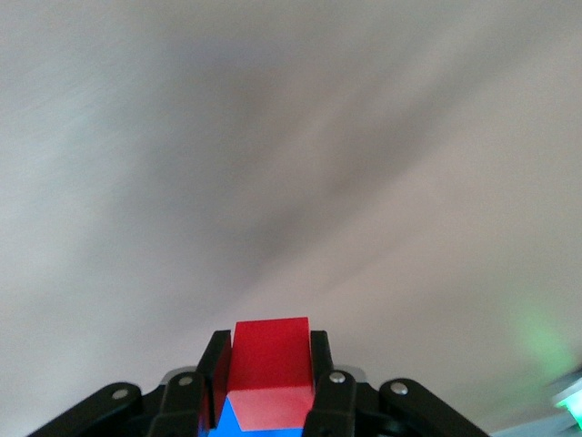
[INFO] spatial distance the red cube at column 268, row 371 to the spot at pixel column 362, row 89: 5.7 inches.
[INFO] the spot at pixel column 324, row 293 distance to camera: 12.2 inches.
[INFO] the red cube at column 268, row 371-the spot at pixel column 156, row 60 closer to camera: The red cube at column 268, row 371.
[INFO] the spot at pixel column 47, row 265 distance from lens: 10.4 inches.
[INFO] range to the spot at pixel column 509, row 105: 7.7 inches.
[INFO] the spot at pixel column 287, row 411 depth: 5.8 inches.
